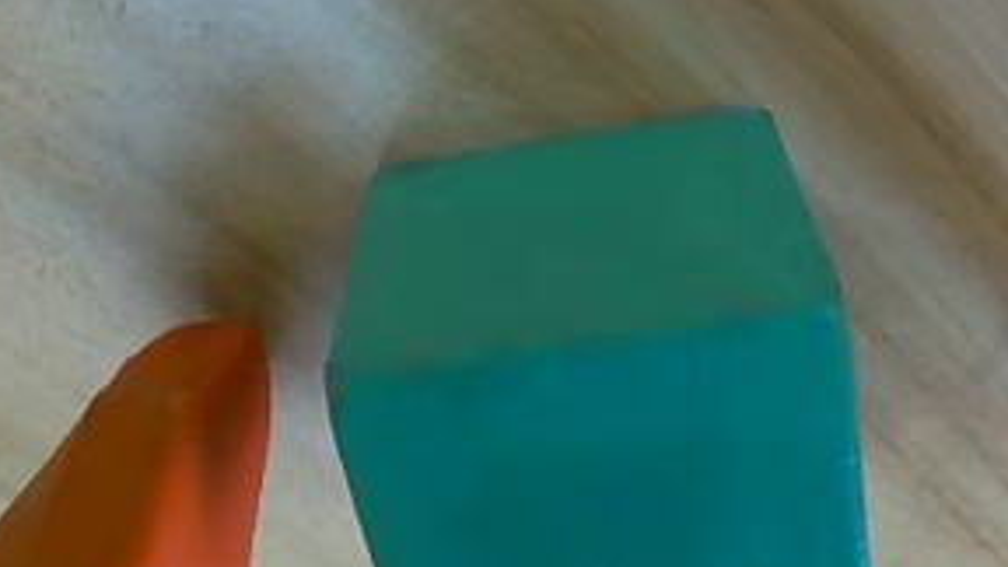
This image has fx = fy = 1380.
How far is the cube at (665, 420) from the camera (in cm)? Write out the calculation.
Real size ≈ 4.0 cm
Endpoints: (347, 472), (855, 389)
Size in the image = √((855 - 347)² + (472 - 389)²) = 515 px
Depth = focal length · real size / size in the image = 1380 · 4.0 / 515 = 10.7 cm
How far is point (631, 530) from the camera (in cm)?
10.8
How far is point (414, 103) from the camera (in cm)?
13.6
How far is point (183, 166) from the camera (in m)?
0.139
